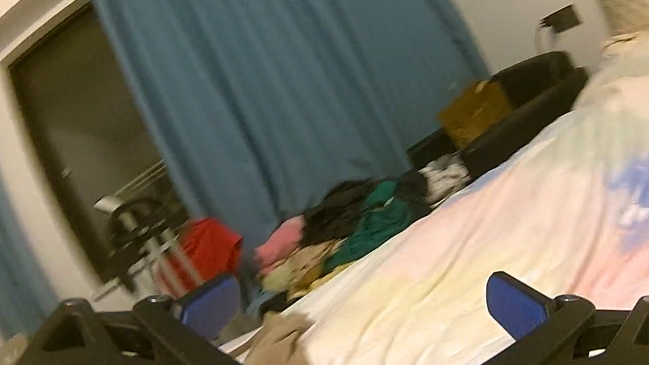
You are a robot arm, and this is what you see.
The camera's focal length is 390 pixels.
Which one is more in the foreground, the black garment at column 335, row 219 or the sheet at column 645, row 191?
the sheet
Along whichever side is longest, how long is the black garment at column 335, row 219?
16.0 in
